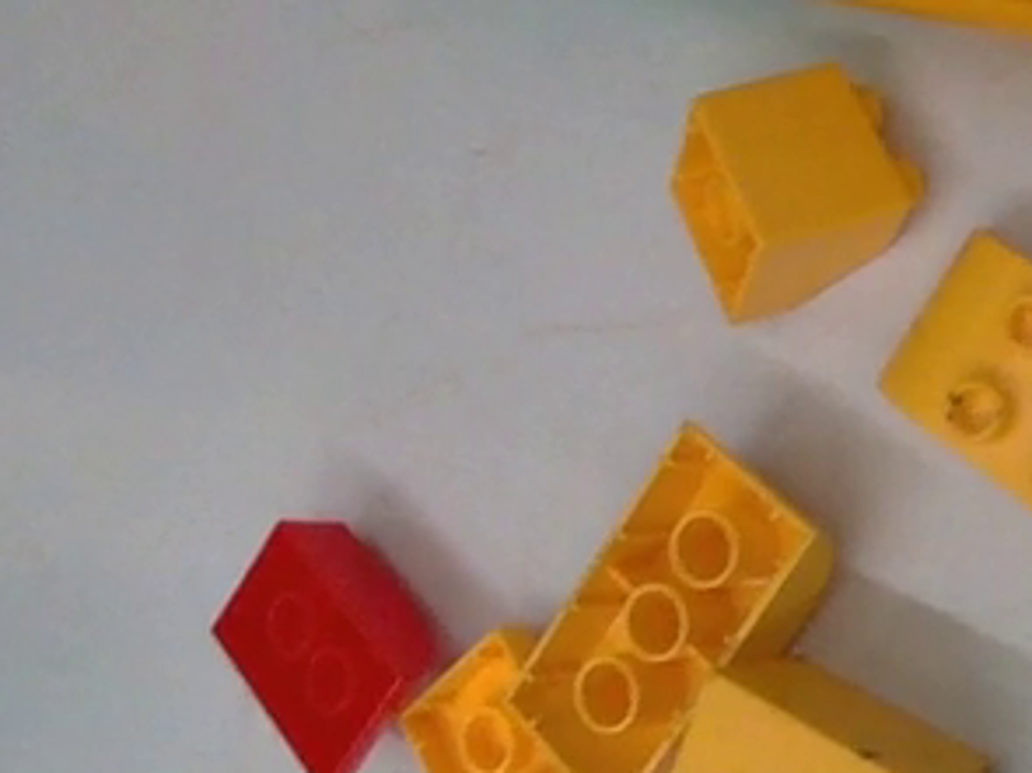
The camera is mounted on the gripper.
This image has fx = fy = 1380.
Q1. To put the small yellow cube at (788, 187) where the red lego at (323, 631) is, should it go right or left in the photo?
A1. left

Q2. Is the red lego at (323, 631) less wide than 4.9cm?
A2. yes

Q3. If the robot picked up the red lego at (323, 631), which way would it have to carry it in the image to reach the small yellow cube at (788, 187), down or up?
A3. up

